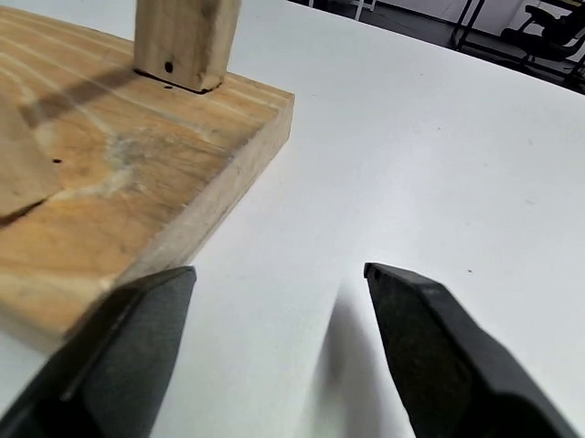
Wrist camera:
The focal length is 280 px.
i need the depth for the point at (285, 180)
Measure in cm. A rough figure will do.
15 cm
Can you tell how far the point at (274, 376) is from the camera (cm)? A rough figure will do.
9 cm
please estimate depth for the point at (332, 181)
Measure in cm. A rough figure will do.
16 cm
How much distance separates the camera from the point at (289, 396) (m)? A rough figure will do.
0.09 m
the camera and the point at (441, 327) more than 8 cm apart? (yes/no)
no
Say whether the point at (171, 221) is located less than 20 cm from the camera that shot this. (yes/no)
yes
